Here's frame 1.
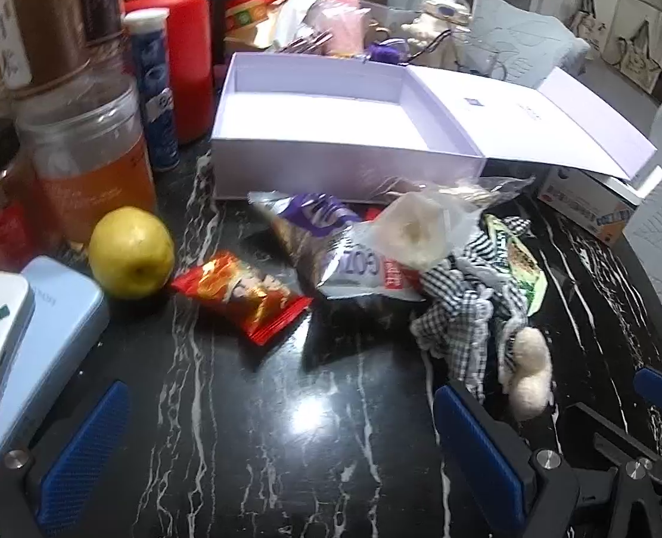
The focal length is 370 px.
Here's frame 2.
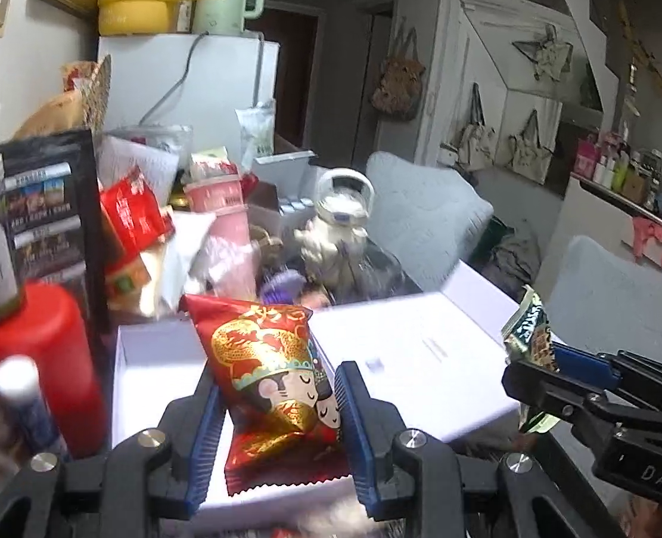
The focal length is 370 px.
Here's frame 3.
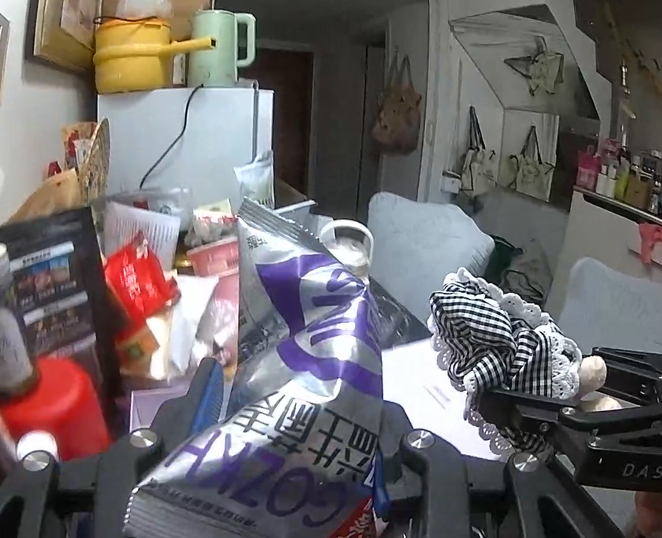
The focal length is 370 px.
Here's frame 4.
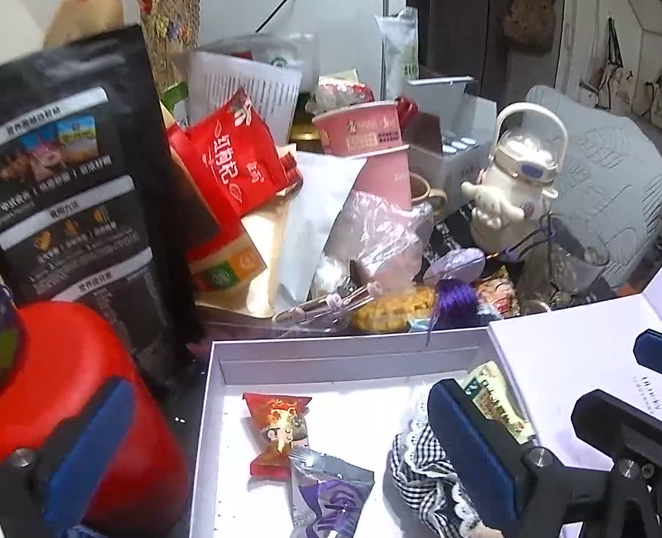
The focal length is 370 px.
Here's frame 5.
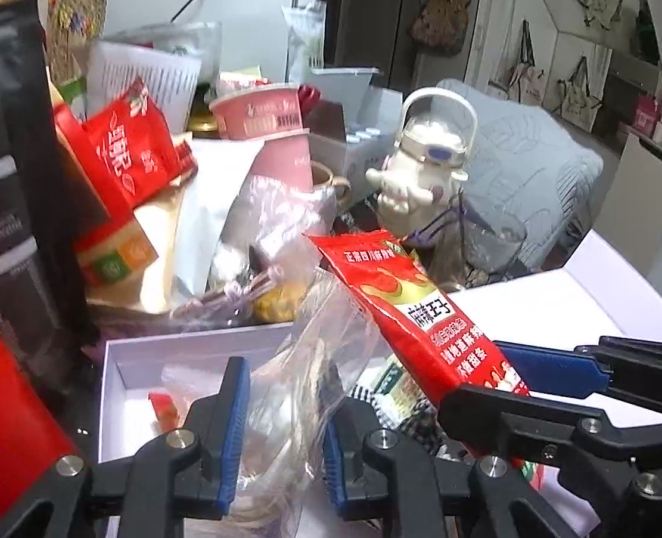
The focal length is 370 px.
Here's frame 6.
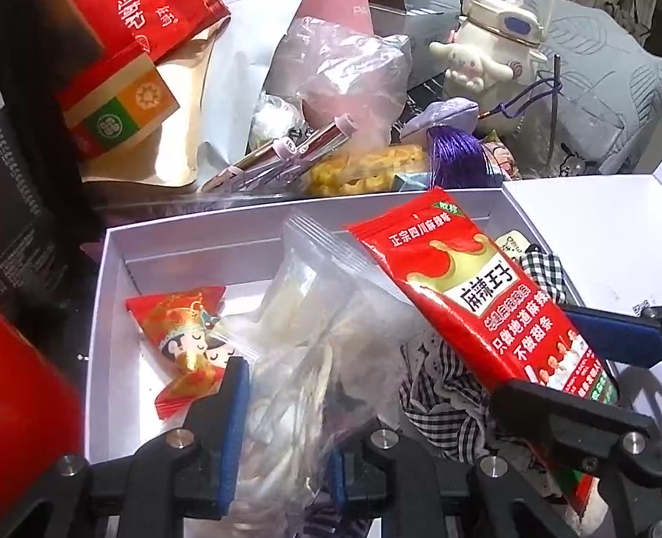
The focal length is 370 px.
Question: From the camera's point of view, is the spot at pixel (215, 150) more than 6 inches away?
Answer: Yes

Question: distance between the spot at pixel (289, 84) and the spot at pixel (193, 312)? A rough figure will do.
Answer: 5 inches

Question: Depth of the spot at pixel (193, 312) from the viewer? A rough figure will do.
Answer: 6 inches

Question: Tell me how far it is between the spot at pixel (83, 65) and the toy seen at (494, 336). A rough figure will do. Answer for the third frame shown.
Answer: 43 inches

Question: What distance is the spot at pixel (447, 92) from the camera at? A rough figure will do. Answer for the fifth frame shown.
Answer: 15 inches

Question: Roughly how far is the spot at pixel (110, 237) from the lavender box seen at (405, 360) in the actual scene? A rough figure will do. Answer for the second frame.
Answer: 14 inches

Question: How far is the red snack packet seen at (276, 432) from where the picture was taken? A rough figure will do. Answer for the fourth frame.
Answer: 9 inches

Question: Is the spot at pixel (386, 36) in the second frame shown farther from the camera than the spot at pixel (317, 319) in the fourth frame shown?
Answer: Yes

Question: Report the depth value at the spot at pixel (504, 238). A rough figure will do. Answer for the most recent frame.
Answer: 8 inches

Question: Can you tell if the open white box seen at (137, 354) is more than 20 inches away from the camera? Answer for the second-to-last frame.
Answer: No

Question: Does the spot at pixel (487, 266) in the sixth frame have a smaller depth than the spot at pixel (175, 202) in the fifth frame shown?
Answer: Yes

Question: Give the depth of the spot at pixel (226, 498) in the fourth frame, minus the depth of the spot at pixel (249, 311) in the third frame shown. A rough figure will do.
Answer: 4 inches

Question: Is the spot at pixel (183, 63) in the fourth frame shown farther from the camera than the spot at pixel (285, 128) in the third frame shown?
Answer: No

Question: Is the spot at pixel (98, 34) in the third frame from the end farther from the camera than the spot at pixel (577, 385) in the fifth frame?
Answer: Yes

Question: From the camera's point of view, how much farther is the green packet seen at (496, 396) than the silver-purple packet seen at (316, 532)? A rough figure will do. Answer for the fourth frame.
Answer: 3 inches

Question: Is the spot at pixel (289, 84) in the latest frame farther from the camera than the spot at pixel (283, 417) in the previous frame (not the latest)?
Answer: Yes

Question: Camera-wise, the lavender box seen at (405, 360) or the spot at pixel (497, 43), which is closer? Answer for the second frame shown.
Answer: The lavender box seen at (405, 360)

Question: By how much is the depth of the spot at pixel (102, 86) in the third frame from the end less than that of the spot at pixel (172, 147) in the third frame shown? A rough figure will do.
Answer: 30 inches

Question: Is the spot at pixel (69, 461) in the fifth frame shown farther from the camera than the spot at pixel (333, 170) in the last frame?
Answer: No

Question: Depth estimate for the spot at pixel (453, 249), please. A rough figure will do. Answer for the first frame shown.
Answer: 8 inches

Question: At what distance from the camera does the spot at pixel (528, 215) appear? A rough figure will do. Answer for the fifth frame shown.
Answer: 21 inches

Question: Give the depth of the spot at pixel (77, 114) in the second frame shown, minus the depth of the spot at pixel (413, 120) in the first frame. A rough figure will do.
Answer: -6 inches

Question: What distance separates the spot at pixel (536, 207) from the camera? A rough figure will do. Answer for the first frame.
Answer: 14 inches

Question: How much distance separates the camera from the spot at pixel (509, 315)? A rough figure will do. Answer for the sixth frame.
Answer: 5 inches

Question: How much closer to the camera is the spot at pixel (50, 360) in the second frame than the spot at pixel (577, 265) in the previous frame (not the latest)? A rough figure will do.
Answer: 6 inches

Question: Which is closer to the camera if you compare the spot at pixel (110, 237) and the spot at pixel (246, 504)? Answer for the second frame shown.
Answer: The spot at pixel (246, 504)

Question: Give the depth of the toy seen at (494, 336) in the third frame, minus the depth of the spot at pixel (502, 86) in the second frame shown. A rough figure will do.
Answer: -73 inches

